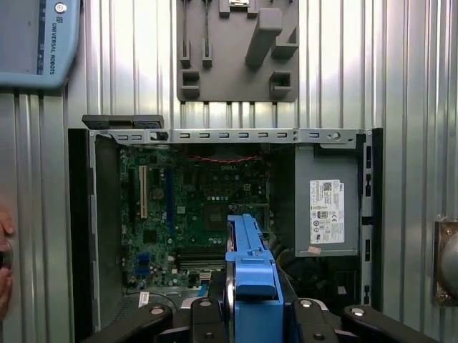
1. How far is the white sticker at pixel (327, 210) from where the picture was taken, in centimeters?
34.2
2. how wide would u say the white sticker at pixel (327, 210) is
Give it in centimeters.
4.1
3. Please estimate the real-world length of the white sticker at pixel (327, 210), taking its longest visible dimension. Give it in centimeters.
7.7
